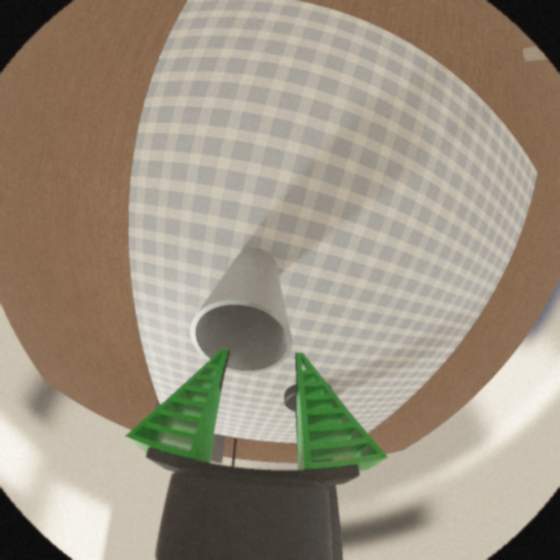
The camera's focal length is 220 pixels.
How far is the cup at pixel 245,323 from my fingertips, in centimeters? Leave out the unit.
6.4
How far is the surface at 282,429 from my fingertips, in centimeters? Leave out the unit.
44.6
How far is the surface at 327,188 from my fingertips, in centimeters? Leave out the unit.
16.0
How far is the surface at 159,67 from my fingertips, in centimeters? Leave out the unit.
29.0
